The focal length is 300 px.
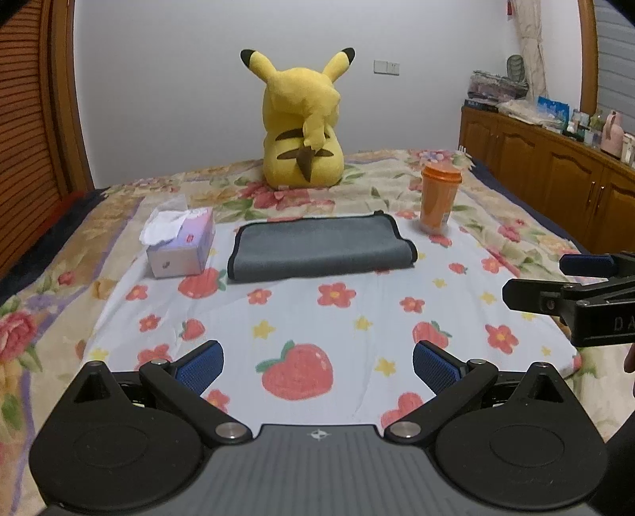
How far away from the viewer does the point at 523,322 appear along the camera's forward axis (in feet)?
1.19

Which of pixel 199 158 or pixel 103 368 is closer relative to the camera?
pixel 103 368

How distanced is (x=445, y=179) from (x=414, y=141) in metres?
1.57

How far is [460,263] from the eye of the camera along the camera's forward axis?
0.49 m

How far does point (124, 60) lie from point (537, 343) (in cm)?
217.8

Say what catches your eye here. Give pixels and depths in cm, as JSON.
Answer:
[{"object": "yellow plush toy", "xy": [303, 123], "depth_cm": 70.3}, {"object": "orange cup", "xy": [438, 199], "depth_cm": 52.9}, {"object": "strawberry-print sheet", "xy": [317, 318], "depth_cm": 38.2}, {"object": "gray towel", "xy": [321, 248], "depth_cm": 49.6}, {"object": "tissue box", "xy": [182, 246], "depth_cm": 42.6}]

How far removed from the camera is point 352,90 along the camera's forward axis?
5.118 feet

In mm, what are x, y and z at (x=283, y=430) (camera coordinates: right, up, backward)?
(-9, -35, -60)

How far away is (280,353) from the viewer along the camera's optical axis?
13.09 inches

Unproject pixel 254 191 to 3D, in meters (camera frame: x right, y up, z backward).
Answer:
(-0.194, 0.246, -0.832)

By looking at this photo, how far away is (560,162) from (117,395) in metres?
1.66

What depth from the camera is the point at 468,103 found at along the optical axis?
1613 millimetres

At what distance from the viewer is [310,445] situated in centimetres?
5.6

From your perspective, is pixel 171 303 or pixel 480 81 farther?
pixel 480 81

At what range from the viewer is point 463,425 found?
57 millimetres

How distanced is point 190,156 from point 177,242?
148.5 centimetres

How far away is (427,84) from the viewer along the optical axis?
1570mm

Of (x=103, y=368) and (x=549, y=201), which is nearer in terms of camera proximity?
(x=103, y=368)
